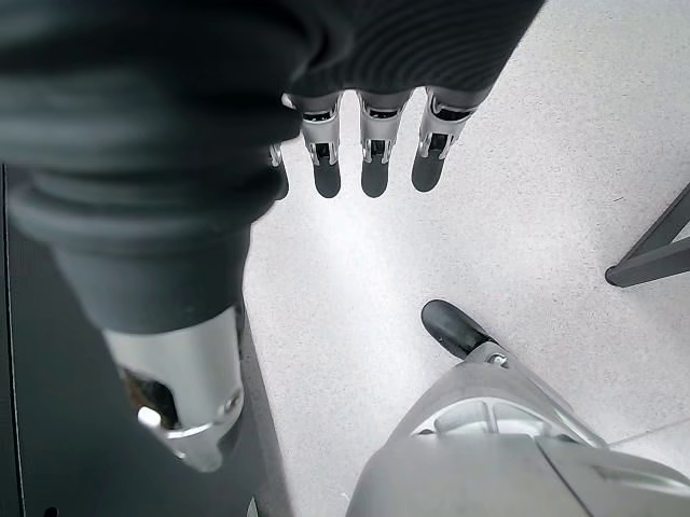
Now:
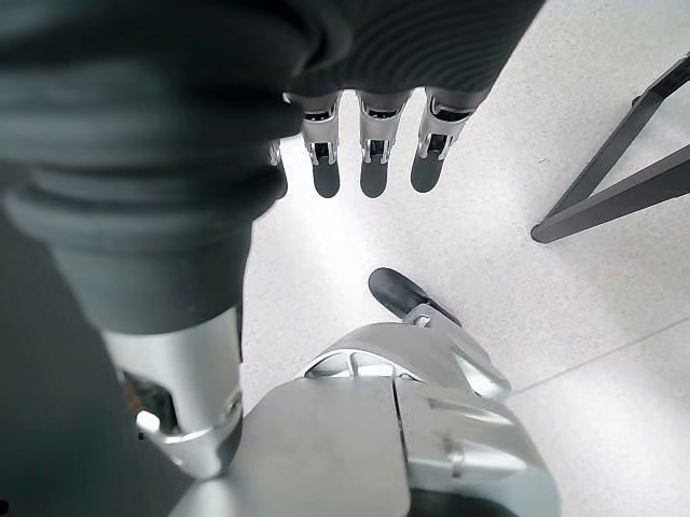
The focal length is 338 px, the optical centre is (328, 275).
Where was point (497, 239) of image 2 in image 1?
[566, 279]
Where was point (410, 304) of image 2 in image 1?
[469, 341]
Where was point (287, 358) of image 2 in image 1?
[329, 387]
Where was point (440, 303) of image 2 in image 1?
[500, 343]
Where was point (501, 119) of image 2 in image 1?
[572, 154]
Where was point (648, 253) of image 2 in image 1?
out of view
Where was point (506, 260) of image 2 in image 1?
[576, 302]
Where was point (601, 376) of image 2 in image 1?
[684, 442]
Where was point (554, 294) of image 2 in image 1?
[632, 344]
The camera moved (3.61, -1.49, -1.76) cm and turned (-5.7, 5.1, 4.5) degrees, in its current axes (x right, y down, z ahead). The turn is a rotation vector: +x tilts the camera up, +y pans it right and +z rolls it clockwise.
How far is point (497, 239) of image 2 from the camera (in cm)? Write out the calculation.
In image 1: (566, 279)
Lens distortion: small
Without the rotation = (566, 279) rotated by (5.7, -5.1, -4.5) degrees = (523, 229)
Disparity in x = 523 - 497 = 26 px
Pixels from centre = 523 - 328 = 195 px
Depth = (focal length * move right - pixels from centre * move ahead) / disparity = (338 * 3.61 - 195 * (-1.76)) / 26 = (1220.18 - (-343.2)) / 26 = 1563.38 / 26 = 60.1 cm
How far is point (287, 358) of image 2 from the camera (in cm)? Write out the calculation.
In image 1: (329, 387)
Lens distortion: small
Without the rotation = (329, 387) rotated by (5.7, -5.1, -4.5) degrees = (307, 352)
Disparity in x = 307 - 287 = 20 px
Pixels from centre = 307 - 328 = -21 px
Depth = (focal length * move right - pixels from centre * move ahead) / disparity = (338 * 3.61 - (-21) * (-1.76)) / 20 = (1220.18 - 36.96) / 20 = 1183.22 / 20 = 59.2 cm
